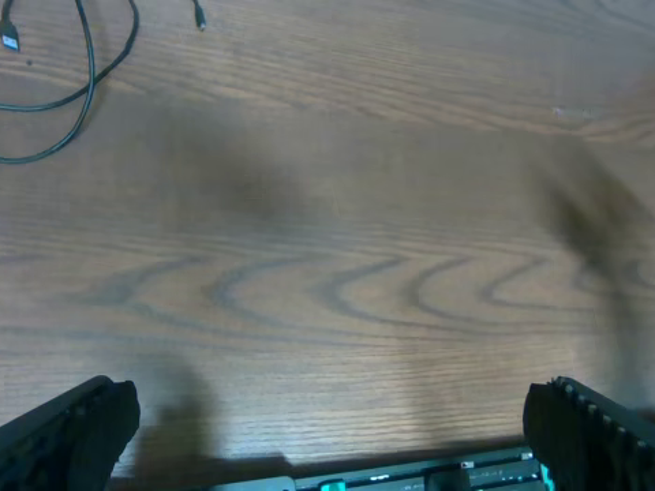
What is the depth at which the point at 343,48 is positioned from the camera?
22.23 inches

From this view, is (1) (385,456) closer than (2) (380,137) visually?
Yes

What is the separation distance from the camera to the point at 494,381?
48.5 centimetres

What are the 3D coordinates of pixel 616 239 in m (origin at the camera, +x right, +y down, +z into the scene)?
(0.394, -0.008, 0.593)

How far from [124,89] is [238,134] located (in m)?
0.125

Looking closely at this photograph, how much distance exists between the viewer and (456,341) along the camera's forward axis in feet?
1.595

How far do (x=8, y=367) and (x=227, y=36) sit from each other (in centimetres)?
40.9

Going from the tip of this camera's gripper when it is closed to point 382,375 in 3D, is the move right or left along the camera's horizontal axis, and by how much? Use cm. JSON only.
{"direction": "right", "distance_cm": 5.6}

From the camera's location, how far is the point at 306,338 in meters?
0.444

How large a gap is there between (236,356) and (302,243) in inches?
5.23

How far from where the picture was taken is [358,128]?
0.534 m

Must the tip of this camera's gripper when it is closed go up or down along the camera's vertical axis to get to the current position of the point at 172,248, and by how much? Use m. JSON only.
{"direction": "up", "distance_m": 0.031}

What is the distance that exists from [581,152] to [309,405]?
51.8cm

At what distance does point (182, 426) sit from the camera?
1.286 feet

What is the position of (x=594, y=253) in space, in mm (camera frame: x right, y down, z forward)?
(352, 10, 576)

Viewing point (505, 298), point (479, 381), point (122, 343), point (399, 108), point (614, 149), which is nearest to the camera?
point (122, 343)

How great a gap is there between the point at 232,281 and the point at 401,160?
0.251 meters

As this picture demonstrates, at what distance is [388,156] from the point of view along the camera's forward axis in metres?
0.534

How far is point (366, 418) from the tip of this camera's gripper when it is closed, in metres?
0.370

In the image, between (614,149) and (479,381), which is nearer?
(479,381)

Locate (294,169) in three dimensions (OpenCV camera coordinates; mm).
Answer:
(-37, -84, 495)

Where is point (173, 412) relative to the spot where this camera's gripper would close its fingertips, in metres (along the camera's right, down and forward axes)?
(-0.137, 0.114, 0.298)

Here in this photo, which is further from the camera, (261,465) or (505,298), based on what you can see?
(505,298)

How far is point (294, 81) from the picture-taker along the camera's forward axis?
0.529m

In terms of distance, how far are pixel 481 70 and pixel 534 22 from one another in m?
0.159

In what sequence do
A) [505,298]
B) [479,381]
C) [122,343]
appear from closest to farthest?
[122,343]
[479,381]
[505,298]

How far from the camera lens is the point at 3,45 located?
0.449m
